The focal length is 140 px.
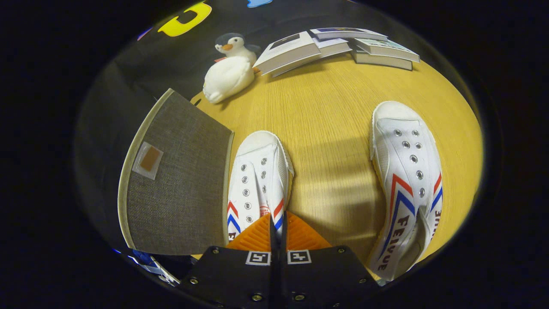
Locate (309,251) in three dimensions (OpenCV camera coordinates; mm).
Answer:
(19, 64, 68)

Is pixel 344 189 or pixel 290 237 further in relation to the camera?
pixel 344 189

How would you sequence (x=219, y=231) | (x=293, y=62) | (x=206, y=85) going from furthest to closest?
(x=206, y=85)
(x=293, y=62)
(x=219, y=231)

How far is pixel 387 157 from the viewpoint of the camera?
0.334ft

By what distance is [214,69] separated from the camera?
28.7 cm

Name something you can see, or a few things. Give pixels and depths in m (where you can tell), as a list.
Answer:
- white canvas shoe (257, 180): 0.159 m
- plush penguin (229, 71): 0.283 m
- grey fabric storage box (180, 185): 0.150 m
- wooden table (330, 128): 0.194 m
- small tag (148, 159)

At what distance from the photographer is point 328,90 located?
22.2cm

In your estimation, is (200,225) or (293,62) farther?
(293,62)

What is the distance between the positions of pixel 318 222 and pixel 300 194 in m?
0.05

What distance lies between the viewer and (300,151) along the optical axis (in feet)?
0.67

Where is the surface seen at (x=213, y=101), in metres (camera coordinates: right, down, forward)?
(-0.179, -0.187, 0.331)

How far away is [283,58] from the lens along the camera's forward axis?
0.23 meters

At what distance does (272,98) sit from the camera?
0.911ft

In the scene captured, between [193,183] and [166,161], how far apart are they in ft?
0.18

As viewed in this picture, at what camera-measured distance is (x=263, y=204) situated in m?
0.14

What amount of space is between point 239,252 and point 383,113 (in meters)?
0.20

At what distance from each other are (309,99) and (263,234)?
24.9 centimetres

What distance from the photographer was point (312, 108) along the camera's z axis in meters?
0.22
